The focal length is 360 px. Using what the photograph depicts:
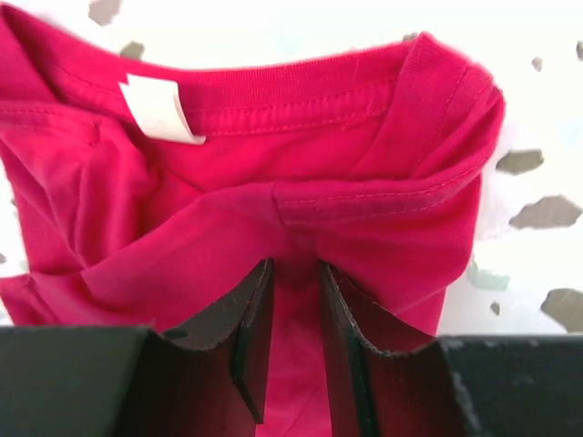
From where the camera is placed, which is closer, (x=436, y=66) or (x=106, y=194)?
(x=436, y=66)

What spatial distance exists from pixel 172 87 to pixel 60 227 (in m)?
0.09

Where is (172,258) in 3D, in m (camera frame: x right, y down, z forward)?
(-0.054, 0.015, 0.154)

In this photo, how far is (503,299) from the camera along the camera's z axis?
0.14 m

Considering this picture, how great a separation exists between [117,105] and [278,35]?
76 millimetres

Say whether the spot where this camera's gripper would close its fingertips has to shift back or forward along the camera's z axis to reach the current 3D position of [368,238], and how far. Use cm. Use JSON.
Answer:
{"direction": "back", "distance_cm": 2.5}

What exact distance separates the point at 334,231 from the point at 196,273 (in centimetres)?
6.7

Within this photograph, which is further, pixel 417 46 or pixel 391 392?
pixel 417 46

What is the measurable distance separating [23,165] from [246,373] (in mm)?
164

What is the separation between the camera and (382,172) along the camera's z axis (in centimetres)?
12.6

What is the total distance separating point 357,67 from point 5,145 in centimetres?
16.9

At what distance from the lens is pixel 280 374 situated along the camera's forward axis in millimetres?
160

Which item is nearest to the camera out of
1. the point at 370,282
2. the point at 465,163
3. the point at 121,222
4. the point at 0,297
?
the point at 465,163

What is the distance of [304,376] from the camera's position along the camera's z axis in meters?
0.16

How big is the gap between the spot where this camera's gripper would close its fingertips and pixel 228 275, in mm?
29

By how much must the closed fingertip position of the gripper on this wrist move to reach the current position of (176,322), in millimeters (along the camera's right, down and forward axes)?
(-56, 29, 19)

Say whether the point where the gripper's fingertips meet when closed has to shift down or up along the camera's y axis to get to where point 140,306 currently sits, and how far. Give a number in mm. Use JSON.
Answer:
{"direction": "down", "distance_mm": 21}

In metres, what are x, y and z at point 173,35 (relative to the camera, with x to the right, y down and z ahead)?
(-0.051, -0.077, 0.145)

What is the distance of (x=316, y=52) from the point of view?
5.13 inches

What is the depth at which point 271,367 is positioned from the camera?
6.27 inches

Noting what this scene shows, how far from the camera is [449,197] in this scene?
4.44 inches

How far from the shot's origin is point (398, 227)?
120 millimetres

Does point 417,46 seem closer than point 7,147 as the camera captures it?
Yes

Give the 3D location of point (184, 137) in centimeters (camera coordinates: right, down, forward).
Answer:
(-4.6, -3.5, 14.4)

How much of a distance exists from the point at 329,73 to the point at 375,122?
0.02m

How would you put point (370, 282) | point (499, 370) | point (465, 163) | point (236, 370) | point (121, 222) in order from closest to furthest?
1. point (499, 370)
2. point (236, 370)
3. point (465, 163)
4. point (370, 282)
5. point (121, 222)

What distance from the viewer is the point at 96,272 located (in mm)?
162
